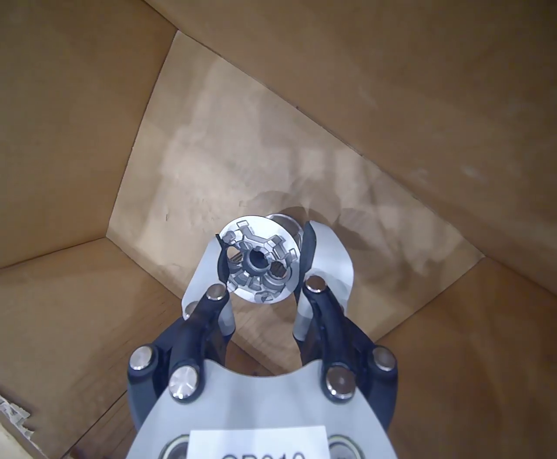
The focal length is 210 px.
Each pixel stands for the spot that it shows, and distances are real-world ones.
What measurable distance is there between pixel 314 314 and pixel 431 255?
0.420 feet

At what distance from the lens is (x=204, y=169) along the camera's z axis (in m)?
0.18

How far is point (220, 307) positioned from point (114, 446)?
0.13 meters

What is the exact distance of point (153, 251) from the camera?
22.1 centimetres

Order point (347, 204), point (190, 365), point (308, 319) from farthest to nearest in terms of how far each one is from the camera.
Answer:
point (347, 204) → point (308, 319) → point (190, 365)

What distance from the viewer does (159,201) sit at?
7.99 inches

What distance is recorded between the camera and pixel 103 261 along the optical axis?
20.7 cm

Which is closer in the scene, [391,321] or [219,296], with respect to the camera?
[219,296]

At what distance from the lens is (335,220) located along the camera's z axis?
0.17 m

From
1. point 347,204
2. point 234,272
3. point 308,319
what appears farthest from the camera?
point 347,204

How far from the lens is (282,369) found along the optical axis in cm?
21.9

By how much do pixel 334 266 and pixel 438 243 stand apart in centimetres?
10.9

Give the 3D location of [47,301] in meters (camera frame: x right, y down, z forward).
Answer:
(-0.178, 0.054, 0.152)

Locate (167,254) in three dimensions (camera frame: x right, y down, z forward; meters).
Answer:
(-0.112, 0.026, 0.217)

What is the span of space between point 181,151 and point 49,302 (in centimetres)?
15.8

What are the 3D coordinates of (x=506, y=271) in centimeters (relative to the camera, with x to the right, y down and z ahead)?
(15.1, 2.6, 12.9)

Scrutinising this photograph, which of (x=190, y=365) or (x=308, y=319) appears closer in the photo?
(x=190, y=365)

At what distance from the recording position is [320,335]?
2.81 inches

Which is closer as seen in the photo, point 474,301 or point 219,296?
point 219,296

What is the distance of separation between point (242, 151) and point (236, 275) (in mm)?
102

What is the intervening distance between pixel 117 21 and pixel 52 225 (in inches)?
6.33

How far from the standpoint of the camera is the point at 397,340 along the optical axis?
16.7 centimetres

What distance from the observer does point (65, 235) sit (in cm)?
18.2
